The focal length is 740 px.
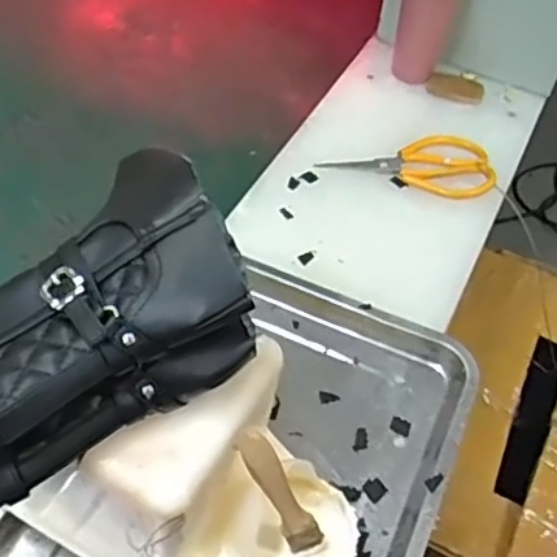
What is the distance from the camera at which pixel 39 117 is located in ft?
3.055

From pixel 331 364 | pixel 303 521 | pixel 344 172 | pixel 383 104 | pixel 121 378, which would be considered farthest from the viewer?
pixel 383 104

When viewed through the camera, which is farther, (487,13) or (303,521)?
(487,13)

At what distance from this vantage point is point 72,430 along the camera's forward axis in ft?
1.258

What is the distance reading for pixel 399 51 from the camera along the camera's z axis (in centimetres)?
92.5

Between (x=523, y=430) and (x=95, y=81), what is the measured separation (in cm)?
85.1

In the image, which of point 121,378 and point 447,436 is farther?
point 447,436

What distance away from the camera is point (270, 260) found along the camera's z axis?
72.8 cm

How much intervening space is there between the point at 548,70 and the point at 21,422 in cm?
89.9

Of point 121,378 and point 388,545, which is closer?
point 121,378

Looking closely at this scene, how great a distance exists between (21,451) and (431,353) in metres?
0.384

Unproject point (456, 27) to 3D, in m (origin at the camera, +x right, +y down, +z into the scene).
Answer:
(0.217, -0.306, 0.900)

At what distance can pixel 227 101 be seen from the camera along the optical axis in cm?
99.6

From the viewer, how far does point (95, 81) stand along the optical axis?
38.76 inches

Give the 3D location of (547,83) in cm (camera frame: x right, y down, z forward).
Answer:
(37.5, -27.1, 102.5)

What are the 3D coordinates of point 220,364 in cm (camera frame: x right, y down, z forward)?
(-3.1, 4.5, 39.6)

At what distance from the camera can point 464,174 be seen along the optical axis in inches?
32.18

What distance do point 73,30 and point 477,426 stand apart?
2.812 feet

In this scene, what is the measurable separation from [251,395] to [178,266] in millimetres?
106

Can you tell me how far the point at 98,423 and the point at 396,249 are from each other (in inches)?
16.93

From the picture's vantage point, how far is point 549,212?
2.035 metres

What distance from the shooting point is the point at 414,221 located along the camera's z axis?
0.770m

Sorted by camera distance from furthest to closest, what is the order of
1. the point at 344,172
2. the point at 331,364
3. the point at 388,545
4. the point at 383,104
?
1. the point at 383,104
2. the point at 344,172
3. the point at 331,364
4. the point at 388,545
